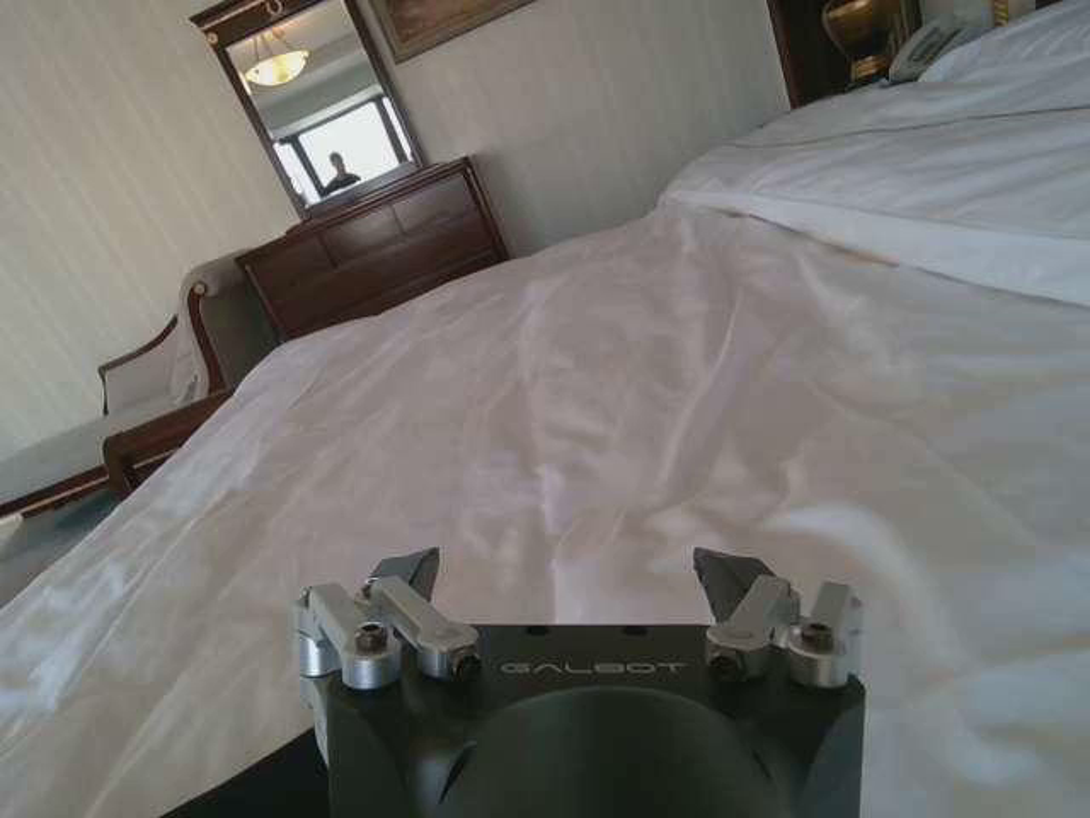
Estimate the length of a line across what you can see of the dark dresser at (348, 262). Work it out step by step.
Actual size ≈ 113.6 cm
Edges: (261, 299), (487, 204)
Size in pixels = √((487 − 261)² + (299 − 204)²) = 245 px
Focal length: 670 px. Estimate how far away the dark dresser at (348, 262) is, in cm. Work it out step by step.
Distance = focal length × actual size ÷ size in pixels = 670 × 113.6 ÷ 245 = 310.7 cm
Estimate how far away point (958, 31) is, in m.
1.728
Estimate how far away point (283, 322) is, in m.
3.131
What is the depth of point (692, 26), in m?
3.154
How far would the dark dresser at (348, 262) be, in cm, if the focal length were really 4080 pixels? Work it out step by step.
Distance = focal length × actual size ÷ size in pixels = 4080 × 113.6 ÷ 245 = 1891.8 cm
